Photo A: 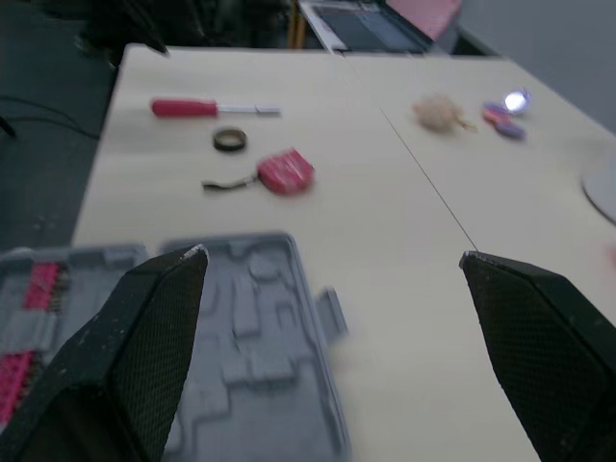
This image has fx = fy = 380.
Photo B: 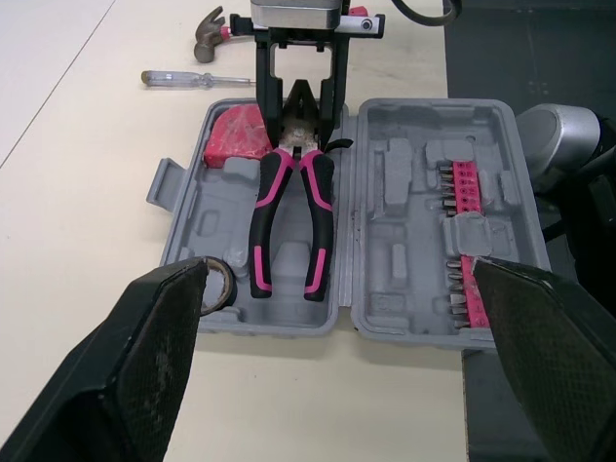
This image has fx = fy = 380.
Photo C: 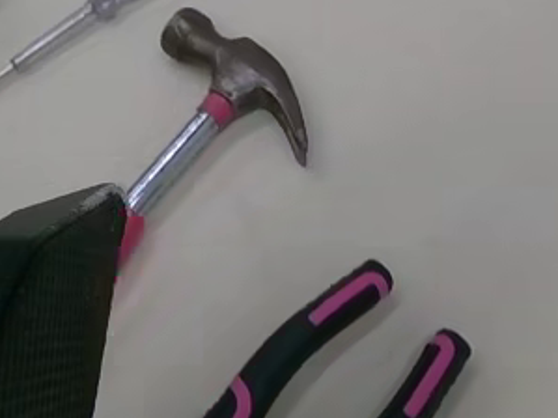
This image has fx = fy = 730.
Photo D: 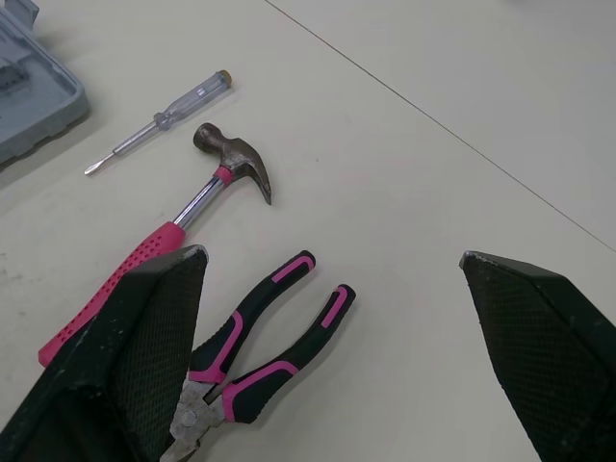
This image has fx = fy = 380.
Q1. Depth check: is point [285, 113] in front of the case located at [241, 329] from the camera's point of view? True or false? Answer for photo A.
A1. False.

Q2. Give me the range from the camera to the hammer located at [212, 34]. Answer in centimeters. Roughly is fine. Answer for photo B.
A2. 40 centimeters.

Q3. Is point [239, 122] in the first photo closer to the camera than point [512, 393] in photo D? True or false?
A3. False.

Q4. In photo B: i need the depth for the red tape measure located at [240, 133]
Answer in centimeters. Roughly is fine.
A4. 31 centimeters.

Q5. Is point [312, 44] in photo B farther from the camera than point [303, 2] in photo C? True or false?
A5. False.

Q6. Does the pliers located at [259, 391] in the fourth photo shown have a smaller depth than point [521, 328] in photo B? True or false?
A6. False.

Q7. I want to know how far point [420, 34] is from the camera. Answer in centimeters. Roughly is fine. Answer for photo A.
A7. 106 centimeters.

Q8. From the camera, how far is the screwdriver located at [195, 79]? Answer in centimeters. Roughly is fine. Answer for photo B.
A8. 38 centimeters.

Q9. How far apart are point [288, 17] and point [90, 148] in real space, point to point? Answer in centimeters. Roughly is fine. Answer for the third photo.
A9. 9 centimeters.

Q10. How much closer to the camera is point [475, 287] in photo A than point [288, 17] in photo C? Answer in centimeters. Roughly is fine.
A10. 20 centimeters.

